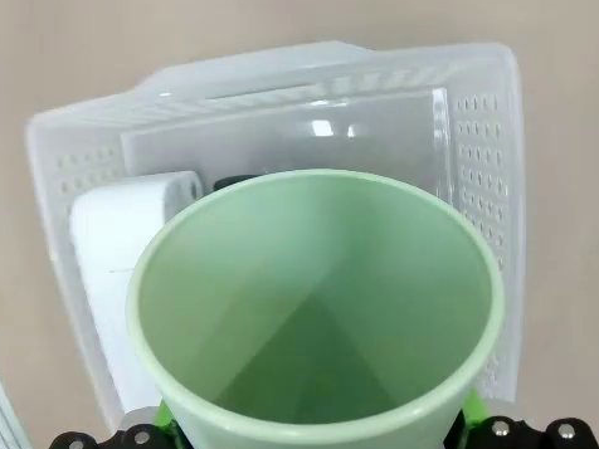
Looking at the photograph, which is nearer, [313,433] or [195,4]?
[313,433]

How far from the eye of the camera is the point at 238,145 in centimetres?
24.7

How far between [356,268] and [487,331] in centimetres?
6.2

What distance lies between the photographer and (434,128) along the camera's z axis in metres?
0.236

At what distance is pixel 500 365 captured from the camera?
7.84 inches

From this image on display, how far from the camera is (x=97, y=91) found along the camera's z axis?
0.815 feet

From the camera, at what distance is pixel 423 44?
22.7 cm

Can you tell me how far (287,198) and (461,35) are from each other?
15.9 centimetres

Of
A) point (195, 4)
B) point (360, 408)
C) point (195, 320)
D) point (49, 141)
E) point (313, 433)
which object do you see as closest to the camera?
point (313, 433)

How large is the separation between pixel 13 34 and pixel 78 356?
232 mm

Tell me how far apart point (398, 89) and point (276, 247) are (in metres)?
0.135

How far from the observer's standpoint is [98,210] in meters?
0.190

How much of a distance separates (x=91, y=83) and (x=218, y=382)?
0.661 feet

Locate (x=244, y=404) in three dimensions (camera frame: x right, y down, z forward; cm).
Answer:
(-1.9, 6.4, 15.2)

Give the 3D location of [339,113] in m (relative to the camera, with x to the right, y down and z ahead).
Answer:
(0.021, -0.060, 0.239)

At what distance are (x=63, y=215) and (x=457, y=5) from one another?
0.232m

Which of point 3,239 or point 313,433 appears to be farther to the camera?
point 3,239

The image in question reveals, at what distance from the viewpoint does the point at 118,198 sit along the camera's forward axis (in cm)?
19.1

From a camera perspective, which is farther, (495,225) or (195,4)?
(195,4)

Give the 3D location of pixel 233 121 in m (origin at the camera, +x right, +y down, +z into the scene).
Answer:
(-0.037, -0.057, 0.245)

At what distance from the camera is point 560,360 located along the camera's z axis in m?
0.263

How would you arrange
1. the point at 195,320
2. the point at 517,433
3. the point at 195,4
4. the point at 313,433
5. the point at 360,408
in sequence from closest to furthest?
the point at 313,433 → the point at 517,433 → the point at 195,320 → the point at 360,408 → the point at 195,4

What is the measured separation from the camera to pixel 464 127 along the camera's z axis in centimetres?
21.8
